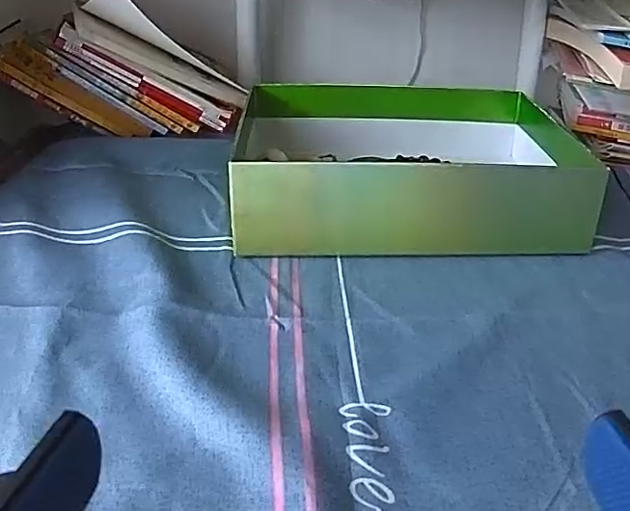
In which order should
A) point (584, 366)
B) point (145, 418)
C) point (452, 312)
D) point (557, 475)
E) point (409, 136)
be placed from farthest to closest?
point (409, 136), point (452, 312), point (584, 366), point (145, 418), point (557, 475)

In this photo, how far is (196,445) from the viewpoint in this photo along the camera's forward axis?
273 millimetres

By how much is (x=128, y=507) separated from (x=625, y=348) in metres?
0.299

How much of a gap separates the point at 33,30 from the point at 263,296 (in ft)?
1.811

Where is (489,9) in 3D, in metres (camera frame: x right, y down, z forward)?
(0.223, -0.317, 0.695)

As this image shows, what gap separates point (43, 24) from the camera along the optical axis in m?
0.678

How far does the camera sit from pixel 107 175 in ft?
1.735

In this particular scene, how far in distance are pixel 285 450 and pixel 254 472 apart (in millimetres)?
20

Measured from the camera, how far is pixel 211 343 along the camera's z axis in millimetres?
338

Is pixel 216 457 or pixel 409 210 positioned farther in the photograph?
pixel 409 210

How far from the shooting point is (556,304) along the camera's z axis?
375 millimetres

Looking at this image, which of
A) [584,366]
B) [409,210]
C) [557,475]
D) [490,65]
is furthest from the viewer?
[490,65]

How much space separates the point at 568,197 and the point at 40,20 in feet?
2.182

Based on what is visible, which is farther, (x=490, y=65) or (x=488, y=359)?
(x=490, y=65)

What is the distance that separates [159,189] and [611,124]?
0.465m

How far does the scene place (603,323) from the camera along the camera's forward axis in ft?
1.167

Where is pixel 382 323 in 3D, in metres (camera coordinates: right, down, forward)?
(0.041, 0.041, 0.358)

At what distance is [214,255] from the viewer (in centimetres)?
42.6

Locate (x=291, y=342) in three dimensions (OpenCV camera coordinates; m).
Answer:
(-0.014, 0.051, 0.344)

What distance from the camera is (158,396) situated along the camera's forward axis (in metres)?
0.301

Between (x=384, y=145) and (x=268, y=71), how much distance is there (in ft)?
0.822

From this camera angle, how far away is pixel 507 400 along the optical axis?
0.301 metres

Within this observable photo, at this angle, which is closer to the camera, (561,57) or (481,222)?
(481,222)
